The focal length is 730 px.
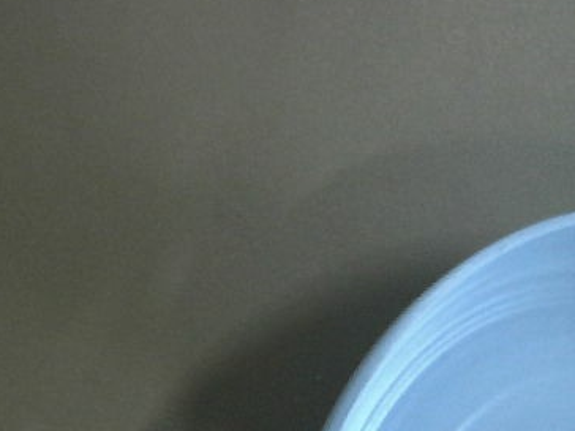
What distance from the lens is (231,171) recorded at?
190 mm

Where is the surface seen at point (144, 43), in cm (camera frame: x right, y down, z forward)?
(-3.5, -4.3, 18.3)

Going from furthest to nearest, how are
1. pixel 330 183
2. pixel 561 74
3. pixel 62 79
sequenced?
pixel 561 74 > pixel 330 183 > pixel 62 79

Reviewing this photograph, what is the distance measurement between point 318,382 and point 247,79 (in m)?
0.08

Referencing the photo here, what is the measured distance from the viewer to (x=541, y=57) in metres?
0.22

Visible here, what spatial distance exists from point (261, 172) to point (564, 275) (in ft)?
0.27

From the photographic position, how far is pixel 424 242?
8.11 inches

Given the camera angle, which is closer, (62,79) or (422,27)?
(62,79)

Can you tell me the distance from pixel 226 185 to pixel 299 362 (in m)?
0.05

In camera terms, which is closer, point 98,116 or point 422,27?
point 98,116

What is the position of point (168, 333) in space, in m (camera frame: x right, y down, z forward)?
(-0.030, 0.030, 0.185)

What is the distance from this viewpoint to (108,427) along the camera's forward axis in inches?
7.10

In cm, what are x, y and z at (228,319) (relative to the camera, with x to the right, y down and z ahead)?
(-1.5, 2.7, 19.0)

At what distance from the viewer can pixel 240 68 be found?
191 millimetres

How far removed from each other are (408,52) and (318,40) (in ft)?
0.08

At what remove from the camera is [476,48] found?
0.691 ft

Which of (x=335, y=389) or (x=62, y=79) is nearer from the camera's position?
(x=62, y=79)

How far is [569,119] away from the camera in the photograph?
21.9cm

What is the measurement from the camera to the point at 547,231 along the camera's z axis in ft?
0.62

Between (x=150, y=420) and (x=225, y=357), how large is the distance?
0.99 inches

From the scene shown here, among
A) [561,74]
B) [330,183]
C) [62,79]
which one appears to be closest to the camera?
[62,79]

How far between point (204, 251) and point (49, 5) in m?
0.07

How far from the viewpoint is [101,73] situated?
180mm
